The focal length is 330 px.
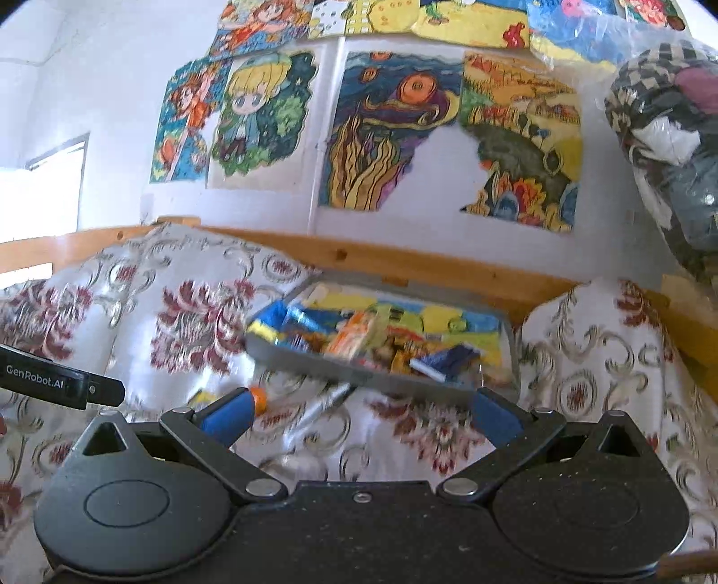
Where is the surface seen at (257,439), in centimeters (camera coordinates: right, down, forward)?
(-10.8, 13.2, 31.3)

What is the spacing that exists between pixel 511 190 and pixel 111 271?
73.6 cm

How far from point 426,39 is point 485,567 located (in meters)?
0.810

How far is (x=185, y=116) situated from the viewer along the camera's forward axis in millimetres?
715

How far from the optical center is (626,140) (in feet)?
1.183

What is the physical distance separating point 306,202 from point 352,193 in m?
0.102

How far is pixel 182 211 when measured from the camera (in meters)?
0.772

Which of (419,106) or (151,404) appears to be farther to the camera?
(419,106)

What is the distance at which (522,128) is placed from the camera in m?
0.540

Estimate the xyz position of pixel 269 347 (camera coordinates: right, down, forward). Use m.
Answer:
(-0.119, 0.048, 0.413)

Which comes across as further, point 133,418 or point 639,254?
point 639,254

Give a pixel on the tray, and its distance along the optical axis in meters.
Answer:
(373,373), 0.376 meters

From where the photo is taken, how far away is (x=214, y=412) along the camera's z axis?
96 millimetres

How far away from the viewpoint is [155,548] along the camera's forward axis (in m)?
0.034

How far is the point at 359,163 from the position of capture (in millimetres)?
642

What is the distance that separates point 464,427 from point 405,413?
0.067 metres

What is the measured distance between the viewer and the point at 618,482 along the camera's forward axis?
0.045m

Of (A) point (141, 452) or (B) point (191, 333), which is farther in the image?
(B) point (191, 333)
